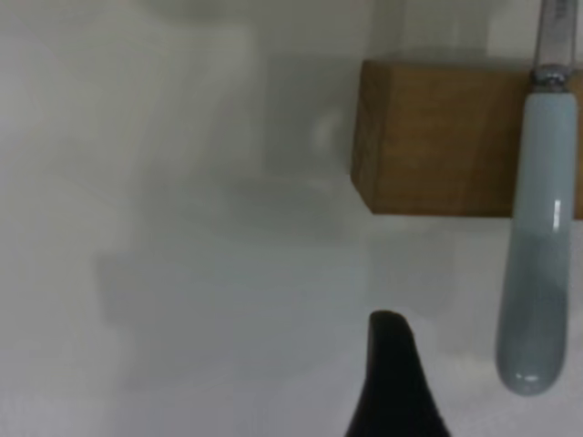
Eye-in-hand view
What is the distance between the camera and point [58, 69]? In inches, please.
I'd estimate 5.5 inches.
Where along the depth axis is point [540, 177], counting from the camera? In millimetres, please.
Its depth is about 109 millimetres.
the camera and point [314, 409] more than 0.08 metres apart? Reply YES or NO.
YES
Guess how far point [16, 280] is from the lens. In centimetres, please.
That's 15.5 centimetres.
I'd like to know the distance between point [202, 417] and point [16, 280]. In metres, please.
Roughly 0.067 metres in a straight line.
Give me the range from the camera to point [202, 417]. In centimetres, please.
Looks like 17.2 centimetres.
